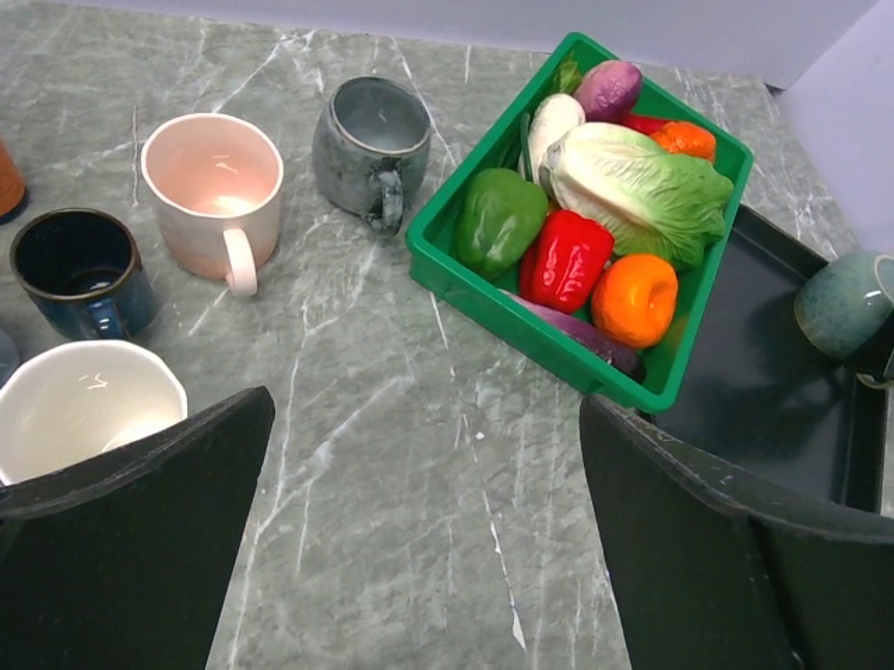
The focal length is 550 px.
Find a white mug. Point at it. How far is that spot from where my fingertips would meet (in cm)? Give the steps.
Where the fingertips would meet: pixel (423, 403), depth ≈ 14.9 cm
White mug: pixel (213, 170), depth ≈ 39.9 cm
Forward = object depth - fingertip depth = 39.9 - 14.9 = 25.0 cm
Right of the fingertips ≈ -16.4 cm
Down from the fingertips ≈ -14.1 cm
Straight-line distance = √(forward² + right² + down²) = √(25.0² + (-16.4)² + (-14.1)²) = 33.1 cm
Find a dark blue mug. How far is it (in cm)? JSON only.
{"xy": [76, 261], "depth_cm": 35.4}
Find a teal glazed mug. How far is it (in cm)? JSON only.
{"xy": [845, 303], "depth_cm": 54.1}
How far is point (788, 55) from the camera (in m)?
0.761
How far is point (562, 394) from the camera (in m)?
0.469
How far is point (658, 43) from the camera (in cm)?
70.8
